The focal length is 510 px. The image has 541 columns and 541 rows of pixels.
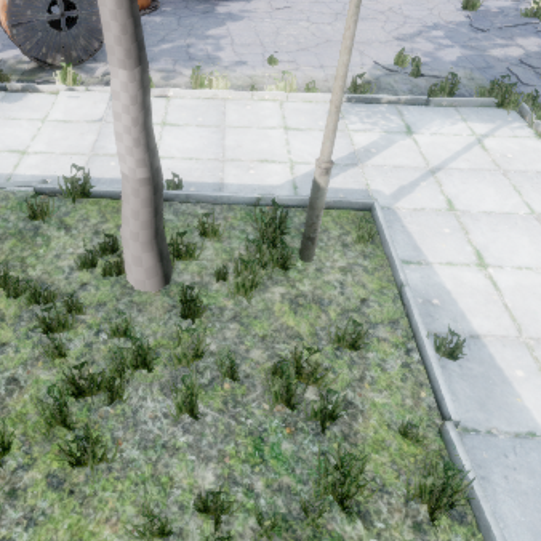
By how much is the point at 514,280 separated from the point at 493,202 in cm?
148

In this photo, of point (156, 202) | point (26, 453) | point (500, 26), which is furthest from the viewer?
point (500, 26)

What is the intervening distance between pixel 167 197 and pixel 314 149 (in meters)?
2.57

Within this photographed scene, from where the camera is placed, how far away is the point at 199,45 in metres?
10.6

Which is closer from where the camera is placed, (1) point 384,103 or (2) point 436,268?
(2) point 436,268

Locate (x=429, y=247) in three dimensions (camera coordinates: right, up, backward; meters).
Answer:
(1.82, 0.34, -6.52)

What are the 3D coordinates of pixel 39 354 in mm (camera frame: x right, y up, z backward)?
(-2217, -789, -4760)

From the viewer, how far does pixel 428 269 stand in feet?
20.5

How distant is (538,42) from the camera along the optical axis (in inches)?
470

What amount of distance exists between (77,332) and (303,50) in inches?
326

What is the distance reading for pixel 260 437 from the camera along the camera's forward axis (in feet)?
14.9

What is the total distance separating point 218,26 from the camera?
37.7 ft

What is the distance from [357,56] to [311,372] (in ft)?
26.5

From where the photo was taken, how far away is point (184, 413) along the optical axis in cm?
459

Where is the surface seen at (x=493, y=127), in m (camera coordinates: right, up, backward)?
(3.56, 2.42, -8.84)

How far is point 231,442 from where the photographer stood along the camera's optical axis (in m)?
4.48

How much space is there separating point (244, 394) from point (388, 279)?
7.26 feet

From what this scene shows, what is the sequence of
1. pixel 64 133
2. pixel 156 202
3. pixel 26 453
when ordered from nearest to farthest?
1. pixel 26 453
2. pixel 156 202
3. pixel 64 133

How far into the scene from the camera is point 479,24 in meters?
12.6

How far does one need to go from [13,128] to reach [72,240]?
307 cm

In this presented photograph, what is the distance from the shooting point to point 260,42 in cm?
1091

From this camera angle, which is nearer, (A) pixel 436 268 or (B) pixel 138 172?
(B) pixel 138 172

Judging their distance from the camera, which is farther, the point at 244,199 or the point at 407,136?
the point at 407,136
